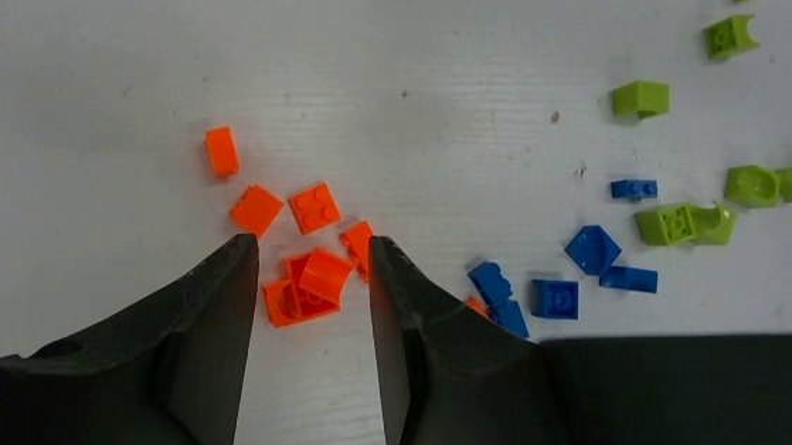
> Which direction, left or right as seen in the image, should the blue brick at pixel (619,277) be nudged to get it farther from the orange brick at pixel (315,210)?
Right.
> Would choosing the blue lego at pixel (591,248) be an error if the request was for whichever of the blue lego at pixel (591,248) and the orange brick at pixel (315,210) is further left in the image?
Yes.
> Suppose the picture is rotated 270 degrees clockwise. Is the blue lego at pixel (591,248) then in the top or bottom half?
Top.
